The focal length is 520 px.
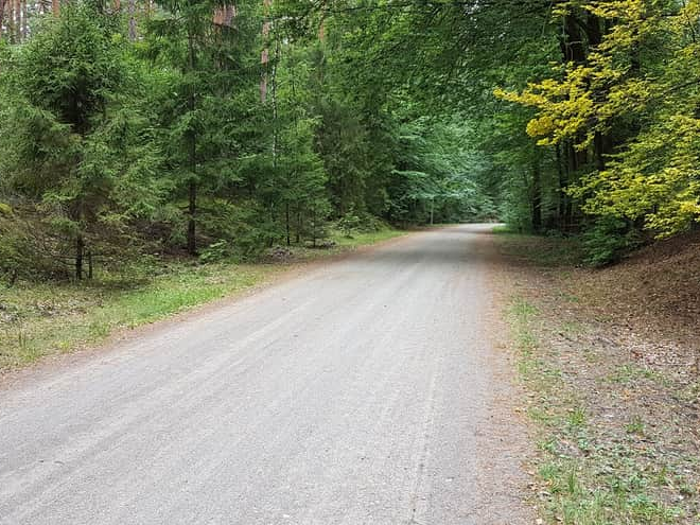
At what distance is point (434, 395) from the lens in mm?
5170

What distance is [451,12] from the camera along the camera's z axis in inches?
558

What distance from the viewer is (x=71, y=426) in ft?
14.3

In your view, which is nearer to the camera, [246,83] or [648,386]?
[648,386]

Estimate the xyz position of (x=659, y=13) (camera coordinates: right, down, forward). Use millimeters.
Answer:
(4173, -3365, 6973)

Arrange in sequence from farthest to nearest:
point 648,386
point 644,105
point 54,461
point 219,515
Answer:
1. point 644,105
2. point 648,386
3. point 54,461
4. point 219,515

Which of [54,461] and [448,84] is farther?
[448,84]

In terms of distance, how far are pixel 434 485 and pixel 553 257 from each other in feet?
50.6

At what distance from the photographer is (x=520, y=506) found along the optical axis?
3.26 metres

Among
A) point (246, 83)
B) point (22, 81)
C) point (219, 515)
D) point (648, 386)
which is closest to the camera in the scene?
point (219, 515)

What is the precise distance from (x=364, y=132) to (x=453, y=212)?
95.5 feet

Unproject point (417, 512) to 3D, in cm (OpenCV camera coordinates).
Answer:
(41, 153, 316)

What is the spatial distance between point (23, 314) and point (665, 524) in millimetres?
8930

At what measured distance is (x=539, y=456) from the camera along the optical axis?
3.95 m

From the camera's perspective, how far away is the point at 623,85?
7105 mm

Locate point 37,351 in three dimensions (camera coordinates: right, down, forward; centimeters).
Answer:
(-397, 113, 655)

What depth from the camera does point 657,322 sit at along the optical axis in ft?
26.9

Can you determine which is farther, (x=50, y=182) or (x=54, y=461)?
(x=50, y=182)

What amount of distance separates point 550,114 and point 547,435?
15.6 ft

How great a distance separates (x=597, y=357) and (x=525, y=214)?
2966 cm

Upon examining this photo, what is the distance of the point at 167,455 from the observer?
387cm

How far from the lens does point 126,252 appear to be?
12083 mm

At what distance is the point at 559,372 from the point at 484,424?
1950mm
